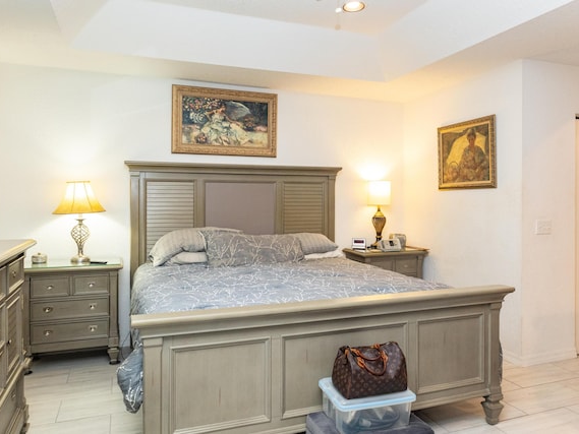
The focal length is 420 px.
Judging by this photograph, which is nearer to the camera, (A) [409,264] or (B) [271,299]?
(B) [271,299]

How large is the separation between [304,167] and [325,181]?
28cm

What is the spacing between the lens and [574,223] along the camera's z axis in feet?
11.5

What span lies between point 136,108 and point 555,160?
357 cm

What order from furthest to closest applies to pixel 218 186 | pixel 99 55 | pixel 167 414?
pixel 218 186 > pixel 99 55 > pixel 167 414

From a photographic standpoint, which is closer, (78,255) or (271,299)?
(271,299)

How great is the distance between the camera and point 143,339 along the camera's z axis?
170cm

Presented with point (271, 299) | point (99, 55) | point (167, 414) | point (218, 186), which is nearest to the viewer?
point (167, 414)

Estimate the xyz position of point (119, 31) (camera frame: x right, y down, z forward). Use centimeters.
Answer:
(-127, -139, 310)

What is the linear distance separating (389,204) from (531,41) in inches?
79.9

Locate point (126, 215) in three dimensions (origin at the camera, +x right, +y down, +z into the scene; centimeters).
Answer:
(-145, -1, 371)

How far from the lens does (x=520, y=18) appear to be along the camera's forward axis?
2.60 metres

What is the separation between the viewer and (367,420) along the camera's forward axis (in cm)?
186

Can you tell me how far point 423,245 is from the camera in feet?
14.5

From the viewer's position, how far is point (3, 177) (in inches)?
133

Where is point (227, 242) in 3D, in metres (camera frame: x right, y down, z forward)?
(-0.50, 0.20, 3.34)

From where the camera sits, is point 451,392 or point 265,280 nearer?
point 451,392

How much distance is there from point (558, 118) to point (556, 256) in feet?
3.69

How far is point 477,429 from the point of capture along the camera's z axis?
2298 mm

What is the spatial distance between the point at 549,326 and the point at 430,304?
1847 mm

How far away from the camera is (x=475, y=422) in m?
2.37

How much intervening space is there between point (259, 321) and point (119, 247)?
2.28 metres

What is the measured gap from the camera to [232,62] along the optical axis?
3.43 m
